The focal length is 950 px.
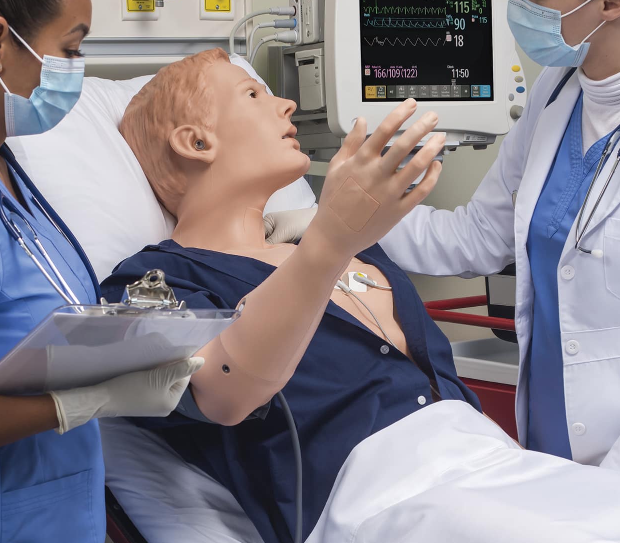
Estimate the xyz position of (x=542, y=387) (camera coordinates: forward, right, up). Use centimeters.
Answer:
(182, 44, -22)

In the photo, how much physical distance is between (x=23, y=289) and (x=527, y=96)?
1.61m

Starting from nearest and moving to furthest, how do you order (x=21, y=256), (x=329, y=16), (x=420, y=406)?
(x=21, y=256) → (x=420, y=406) → (x=329, y=16)

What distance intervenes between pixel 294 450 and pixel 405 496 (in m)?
0.23

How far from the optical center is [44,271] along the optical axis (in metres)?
1.15

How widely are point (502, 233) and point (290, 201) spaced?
1.56ft

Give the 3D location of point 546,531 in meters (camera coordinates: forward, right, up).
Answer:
(1.18, 0.29, -0.32)

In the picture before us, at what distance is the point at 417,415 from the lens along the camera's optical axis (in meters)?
1.50

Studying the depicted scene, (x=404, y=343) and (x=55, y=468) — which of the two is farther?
(x=404, y=343)

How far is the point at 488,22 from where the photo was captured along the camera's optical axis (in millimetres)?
2330

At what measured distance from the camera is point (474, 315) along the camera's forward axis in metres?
2.26

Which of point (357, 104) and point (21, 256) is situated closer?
point (21, 256)

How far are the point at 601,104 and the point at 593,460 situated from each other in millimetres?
658

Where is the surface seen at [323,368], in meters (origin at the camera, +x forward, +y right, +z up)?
(1.62, 0.02, -0.16)

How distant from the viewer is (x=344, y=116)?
2.19 meters

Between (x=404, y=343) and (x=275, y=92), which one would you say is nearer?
(x=404, y=343)

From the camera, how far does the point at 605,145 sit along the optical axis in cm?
175

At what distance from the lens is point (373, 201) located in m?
1.14

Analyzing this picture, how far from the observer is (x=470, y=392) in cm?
183

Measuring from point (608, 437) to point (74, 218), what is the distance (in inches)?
41.5

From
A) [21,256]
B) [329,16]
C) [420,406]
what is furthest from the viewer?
[329,16]

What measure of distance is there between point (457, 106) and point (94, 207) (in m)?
0.97

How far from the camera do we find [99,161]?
6.03 ft
